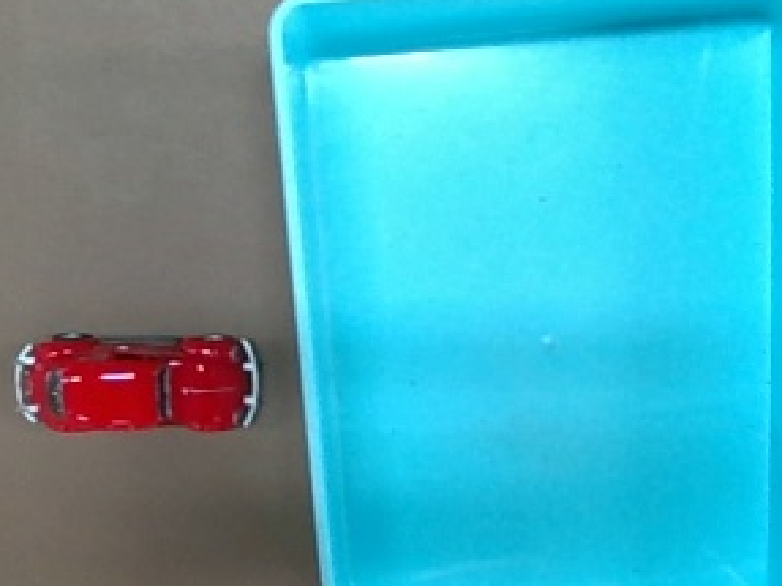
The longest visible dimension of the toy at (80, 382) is 12 centimetres.
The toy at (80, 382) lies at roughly 49 centimetres from the camera.
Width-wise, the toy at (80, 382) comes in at 4 centimetres.
